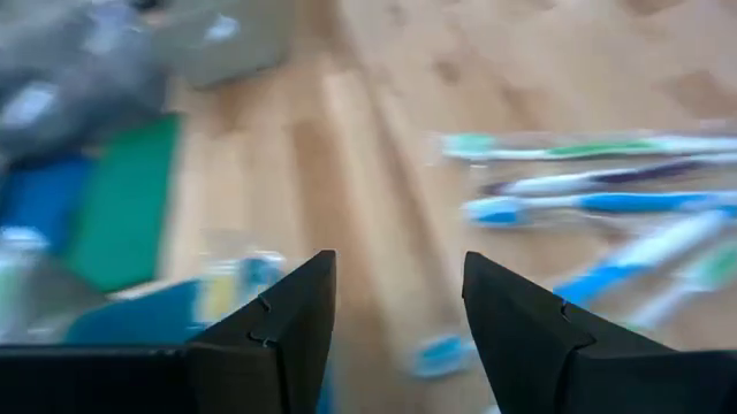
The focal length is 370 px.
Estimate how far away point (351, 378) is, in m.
0.21
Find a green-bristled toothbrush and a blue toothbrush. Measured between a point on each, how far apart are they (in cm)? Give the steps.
Green-bristled toothbrush: at (472, 147), depth ≈ 28.0 cm
Blue toothbrush: at (674, 239), depth ≈ 19.7 cm
Difference in the image plane ≈ 10.6 cm
Depth difference = 28.0 - 19.7 = 8.3 cm
Distance = sqrt(difference in the image plane^2 + depth difference^2) = sqrt(10.6^2 + 8.3^2) = 13.5 cm
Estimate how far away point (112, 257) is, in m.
0.31
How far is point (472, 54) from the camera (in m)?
0.34
